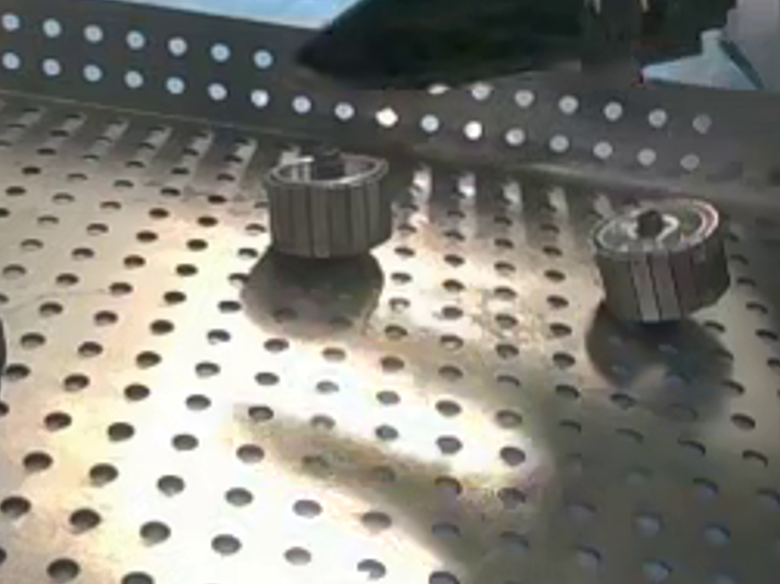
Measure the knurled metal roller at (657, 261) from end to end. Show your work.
Real span ≈ 3.3 cm
Opposite edges: (600, 271), (723, 250)
Span in pixels = sqrt((723 - 600)^2 + (271 - 250)^2) = 125 px
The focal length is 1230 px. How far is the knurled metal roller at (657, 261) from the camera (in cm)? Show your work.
Depth = focal length * real span / span in pixels = 1230 * 3.3 / 125 = 32.5 cm
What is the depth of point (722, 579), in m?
0.244
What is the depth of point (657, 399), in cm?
29.9
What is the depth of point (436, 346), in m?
0.317
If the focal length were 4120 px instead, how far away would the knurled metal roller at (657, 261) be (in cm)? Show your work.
Depth = focal length * real span / span in pixels = 4120 * 3.3 / 125 = 108.8 cm
